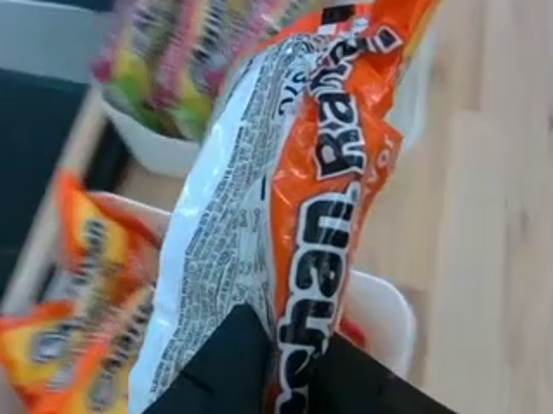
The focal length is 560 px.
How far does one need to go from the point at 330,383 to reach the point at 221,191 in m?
0.058

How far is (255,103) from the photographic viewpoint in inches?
4.74

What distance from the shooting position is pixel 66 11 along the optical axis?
152.0cm

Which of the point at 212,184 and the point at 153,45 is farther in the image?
the point at 153,45

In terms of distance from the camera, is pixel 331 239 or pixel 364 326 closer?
pixel 331 239

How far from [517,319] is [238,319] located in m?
0.313

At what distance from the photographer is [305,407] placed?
7.8 centimetres

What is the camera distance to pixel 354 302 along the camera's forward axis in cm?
30.4

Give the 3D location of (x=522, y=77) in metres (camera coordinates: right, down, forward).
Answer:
(0.185, -0.098, 0.451)

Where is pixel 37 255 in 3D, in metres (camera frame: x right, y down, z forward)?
(-0.151, 0.030, 0.338)

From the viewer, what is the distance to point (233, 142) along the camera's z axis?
12.3cm

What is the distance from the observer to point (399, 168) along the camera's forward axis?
411 mm

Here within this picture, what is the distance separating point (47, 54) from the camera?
57.26 inches

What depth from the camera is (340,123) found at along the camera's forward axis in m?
0.092

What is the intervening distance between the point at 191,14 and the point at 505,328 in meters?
0.272

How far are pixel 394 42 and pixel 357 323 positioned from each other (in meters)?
0.229

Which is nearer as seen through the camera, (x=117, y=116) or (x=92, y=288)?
(x=92, y=288)

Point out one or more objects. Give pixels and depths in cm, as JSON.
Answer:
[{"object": "orange Maruchan packet", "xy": [307, 177], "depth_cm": 8.8}]
